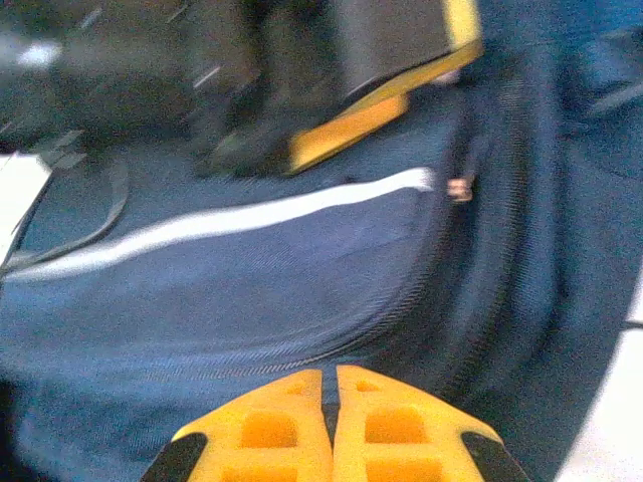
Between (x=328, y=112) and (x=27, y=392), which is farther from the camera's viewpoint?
(x=27, y=392)

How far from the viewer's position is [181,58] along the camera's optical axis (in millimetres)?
104

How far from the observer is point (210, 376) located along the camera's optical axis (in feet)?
0.400

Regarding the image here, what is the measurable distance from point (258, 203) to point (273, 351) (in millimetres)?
64

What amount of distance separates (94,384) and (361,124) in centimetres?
13.9

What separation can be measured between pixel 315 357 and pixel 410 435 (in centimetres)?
4.3

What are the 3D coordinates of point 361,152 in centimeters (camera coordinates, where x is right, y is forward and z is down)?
(1.5, 15.2, -3.6)

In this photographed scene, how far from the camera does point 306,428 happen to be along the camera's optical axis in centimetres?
6.6

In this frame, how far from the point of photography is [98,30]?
9.7 cm

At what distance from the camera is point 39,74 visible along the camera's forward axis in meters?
0.097

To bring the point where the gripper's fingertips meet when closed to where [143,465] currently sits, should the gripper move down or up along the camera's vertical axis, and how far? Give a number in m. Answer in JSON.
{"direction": "down", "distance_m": 0.045}

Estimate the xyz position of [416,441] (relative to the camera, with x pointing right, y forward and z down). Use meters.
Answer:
(0.017, 0.070, 0.035)

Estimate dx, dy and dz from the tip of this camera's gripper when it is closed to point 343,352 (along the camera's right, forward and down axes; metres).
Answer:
(0.004, 0.017, -0.005)

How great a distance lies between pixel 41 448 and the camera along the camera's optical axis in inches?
6.23

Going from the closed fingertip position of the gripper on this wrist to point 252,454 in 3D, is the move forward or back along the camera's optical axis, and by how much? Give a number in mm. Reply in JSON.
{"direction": "back", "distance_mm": 35}

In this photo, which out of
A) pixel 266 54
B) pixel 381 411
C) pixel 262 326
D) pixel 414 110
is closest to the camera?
pixel 381 411

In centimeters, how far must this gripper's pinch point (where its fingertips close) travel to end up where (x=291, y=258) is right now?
5.2

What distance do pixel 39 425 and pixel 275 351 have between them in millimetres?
120

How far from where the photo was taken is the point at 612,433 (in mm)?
135

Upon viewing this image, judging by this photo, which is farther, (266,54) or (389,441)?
(266,54)

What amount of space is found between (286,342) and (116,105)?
0.080 meters

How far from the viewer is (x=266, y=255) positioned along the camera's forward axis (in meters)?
0.138

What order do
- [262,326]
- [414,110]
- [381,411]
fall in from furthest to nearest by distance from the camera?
1. [414,110]
2. [262,326]
3. [381,411]

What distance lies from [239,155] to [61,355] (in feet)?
0.357

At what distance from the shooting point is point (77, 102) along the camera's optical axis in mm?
102

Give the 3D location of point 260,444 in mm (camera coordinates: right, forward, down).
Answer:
(-11, 73, 37)

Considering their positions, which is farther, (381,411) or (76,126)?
(76,126)
